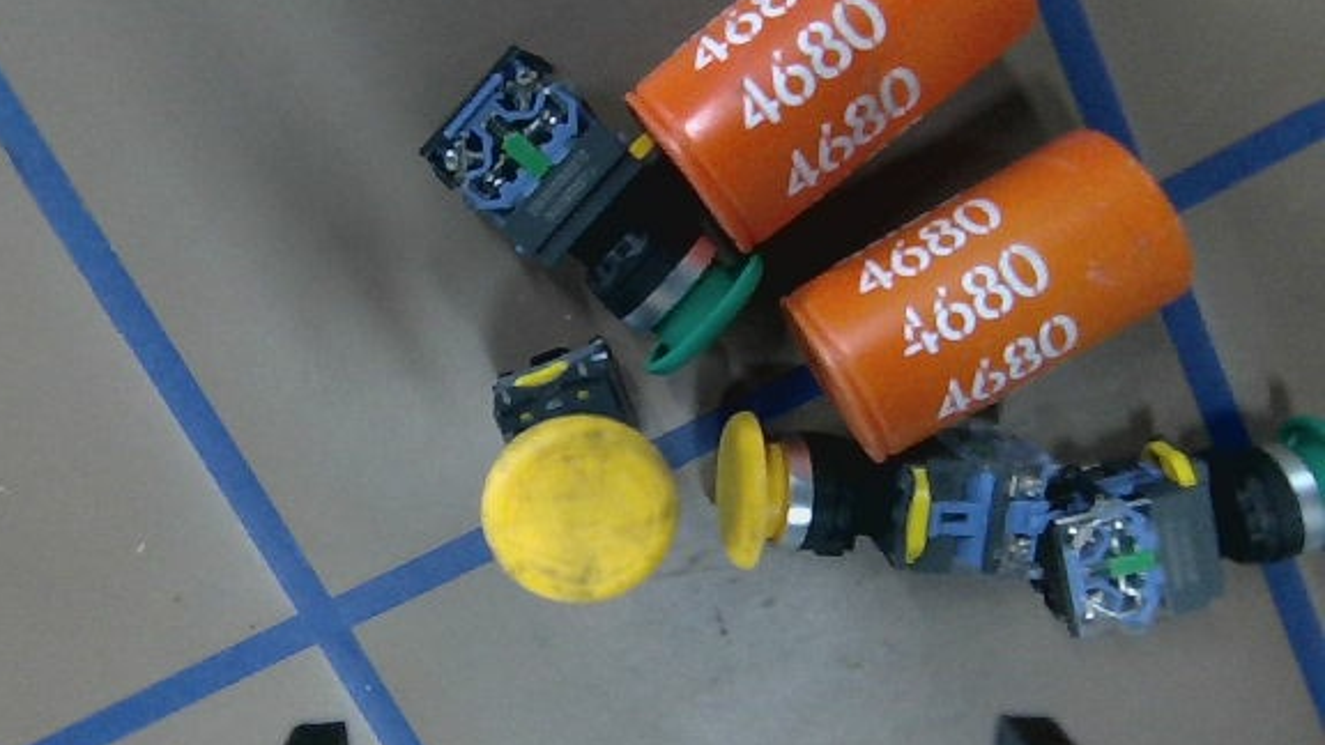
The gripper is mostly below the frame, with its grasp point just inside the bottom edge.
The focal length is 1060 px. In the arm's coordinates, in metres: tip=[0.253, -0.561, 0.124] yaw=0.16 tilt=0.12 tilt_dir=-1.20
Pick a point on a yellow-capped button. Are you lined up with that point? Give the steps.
Yellow-capped button: at (580, 509)
Going straight down, the gripper lands at: (650, 587)
Error right in the picture ≈ -0.013 m
Error up in the picture ≈ 0.017 m
Picture right, in the arm's axes = (cos(yaw), sin(yaw)) = (cos(0.16), sin(0.16)) = (0.987, 0.159)
Picture up, in the arm's axes = (-sin(yaw), cos(yaw)) = (-0.159, 0.987)
Move = error right * picture right + error up * picture up = -0.013 * (0.987, 0.159) + 0.017 * (-0.159, 0.987) = (-0.016, 0.015) m
Goal = tip + move = (0.253, -0.561) + (-0.016, 0.015) = (0.237, -0.546) m
Length of the move = sqrt((-0.016)^2 + 0.015^2) = 0.022 m
Lined up (within 0.02 m)? 0.022 >= 0.02, so no
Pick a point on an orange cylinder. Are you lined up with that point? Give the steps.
Orange cylinder: at (1066, 247)
Going straight down, the gripper lands at: (650, 587)
Error right in the picture ≈ 0.092 m
Error up in the picture ≈ 0.063 m
Picture right, in the arm's axes = (cos(yaw), sin(yaw)) = (cos(0.16), sin(0.16)) = (0.987, 0.159)
Picture up, in the arm's axes = (-sin(yaw), cos(yaw)) = (-0.159, 0.987)
Move = error right * picture right + error up * picture up = 0.092 * (0.987, 0.159) + 0.063 * (-0.159, 0.987) = (0.081, 0.077) m
Goal = tip + move = (0.253, -0.561) + (0.081, 0.077) = (0.334, -0.484) m
Length of the move = sqrt(0.081^2 + 0.077^2) = 0.112 m
Lined up (within 0.02 m)? 0.112 >= 0.02, so no
